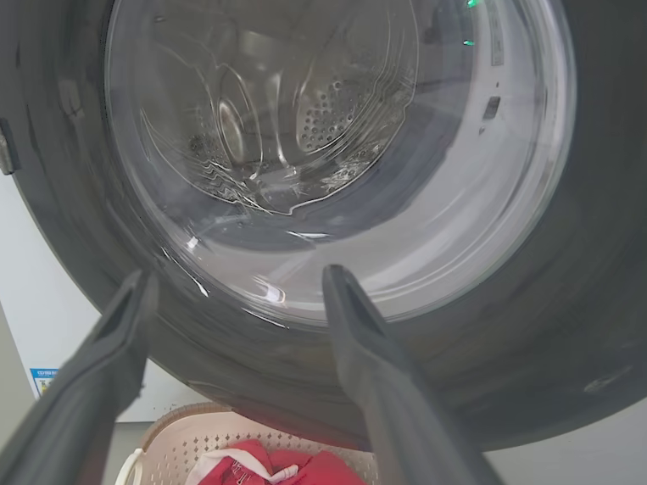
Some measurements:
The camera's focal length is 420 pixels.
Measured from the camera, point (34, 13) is 26.4 cm away.
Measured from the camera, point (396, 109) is 43.0 cm away.
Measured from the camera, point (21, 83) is 28.1 cm away.
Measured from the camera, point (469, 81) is 41.0 cm away.
